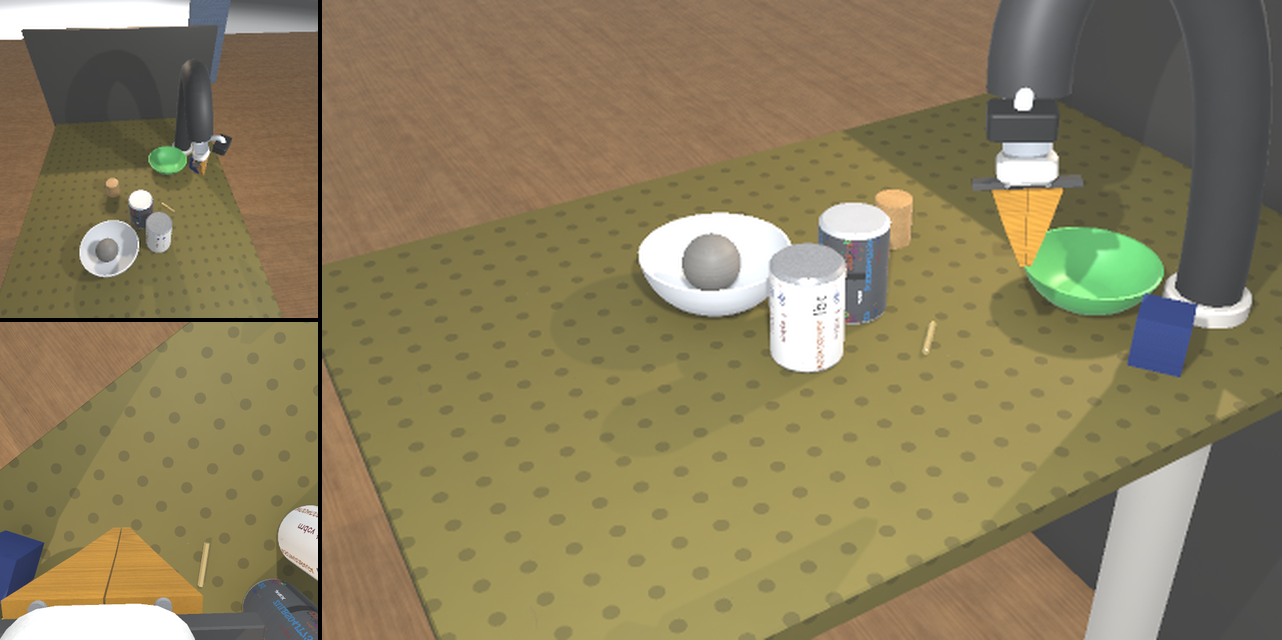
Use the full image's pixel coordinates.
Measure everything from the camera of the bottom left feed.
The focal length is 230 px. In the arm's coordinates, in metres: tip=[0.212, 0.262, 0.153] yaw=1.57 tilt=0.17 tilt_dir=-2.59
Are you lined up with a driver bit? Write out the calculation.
Driver bit: pixel (203, 565)
Spot straight below the gripper: (140, 502)
Offset right in the picture ≈ 0.077 m
Offset up in the picture ≈ -0.074 m
Picture right, in the arm's axes = (cos(yaw), sin(yaw)) = (cos(1.57), sin(1.57)) = (0.001, 1.000)
Picture up, in the arm's axes = (-sin(yaw), cos(yaw)) = (-1.000, 0.001)
Move = offset right × picture right + offset up × picture up = 0.077 × (0.001, 1.000) + (-0.074) × (-1.000, 0.001) = (0.074, 0.077) m
Target = tip + move = (0.212, 0.262) + (0.074, 0.077) = (0.286, 0.339) m
Distance to move = √(0.074² + 0.077²) = 0.107 m
Lined up (within 0.02 m)? 0.107 ≥ 0.02, so no
